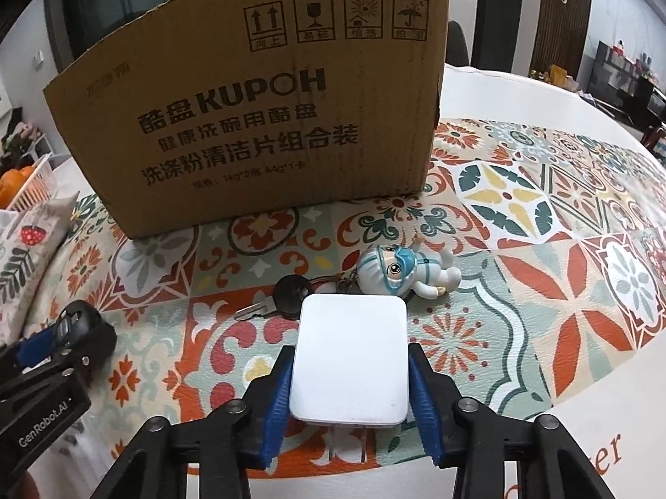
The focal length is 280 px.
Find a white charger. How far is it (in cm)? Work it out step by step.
Pixel: (351, 365)
Endpoints: (294, 358), (407, 363)
Apparent span = sqrt((407 - 294)**2 + (363 - 358)**2) = 113 px
Real span ~ 4.3 cm
Distance from the camera = focal length * real span / apparent span = 280 * 4.3 / 113 = 10.7 cm
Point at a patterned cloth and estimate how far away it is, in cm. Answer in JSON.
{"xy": [578, 246], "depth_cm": 15.9}
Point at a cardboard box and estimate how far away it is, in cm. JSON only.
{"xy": [280, 86], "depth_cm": 10.8}
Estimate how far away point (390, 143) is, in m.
0.146
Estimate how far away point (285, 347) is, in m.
0.113
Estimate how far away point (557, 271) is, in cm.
14.8
